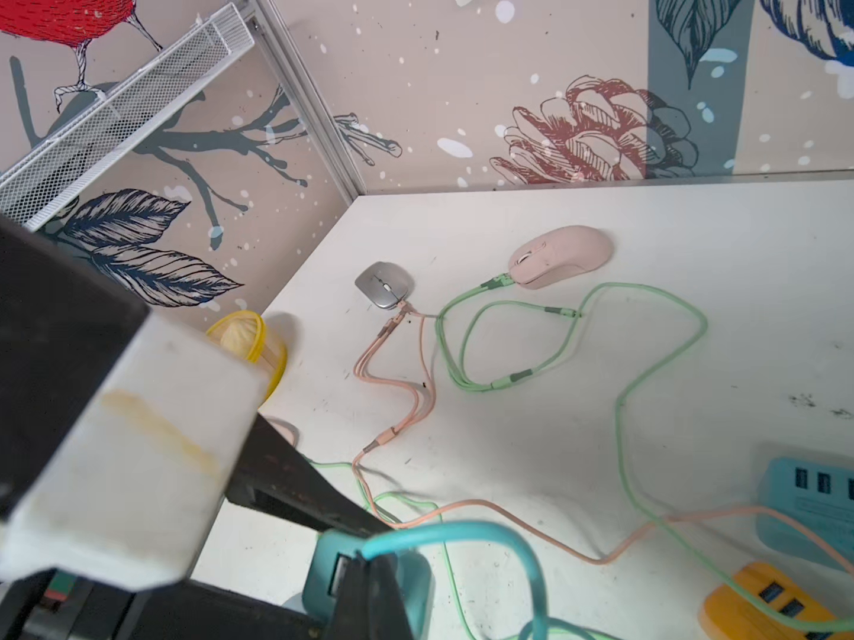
(1) Do you know how wide the pink mouse @ (566, 252) is?
Solution: 5.2 cm
